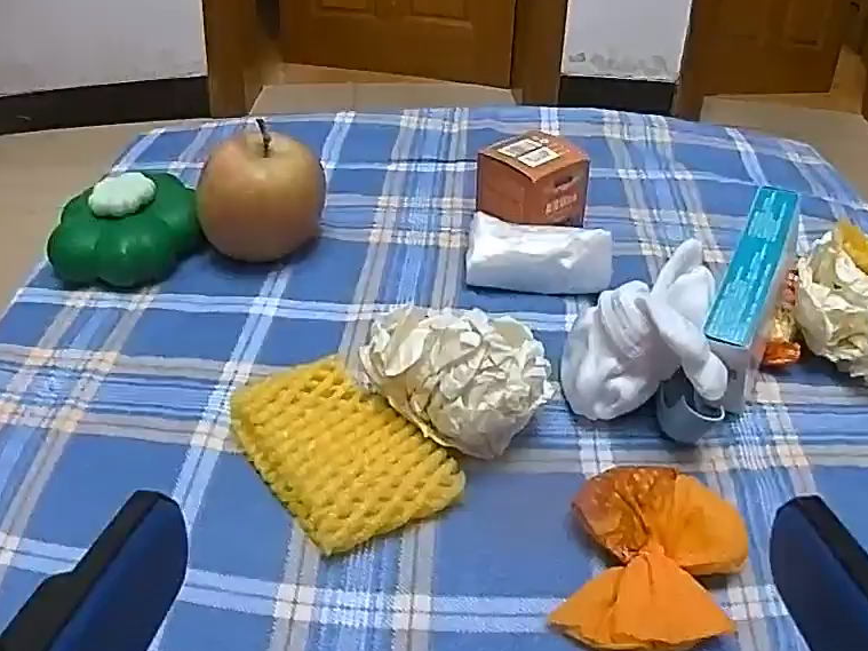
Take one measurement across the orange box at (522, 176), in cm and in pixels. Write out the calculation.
Actual size ≈ 5.8 cm
Edges: (477, 175), (587, 179)
Size in the image = √((587 − 477)² + (179 − 175)²) = 110 px
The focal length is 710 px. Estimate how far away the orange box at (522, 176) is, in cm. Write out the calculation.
Distance from the camera = focal length × actual size ÷ size in the image = 710 × 5.8 ÷ 110 = 37.4 cm
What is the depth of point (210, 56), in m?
1.755
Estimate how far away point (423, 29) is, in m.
2.051
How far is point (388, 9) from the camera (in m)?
2.037
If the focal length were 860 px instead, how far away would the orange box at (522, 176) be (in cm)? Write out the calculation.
Distance from the camera = focal length × actual size ÷ size in the image = 860 × 5.8 ÷ 110 = 45.3 cm
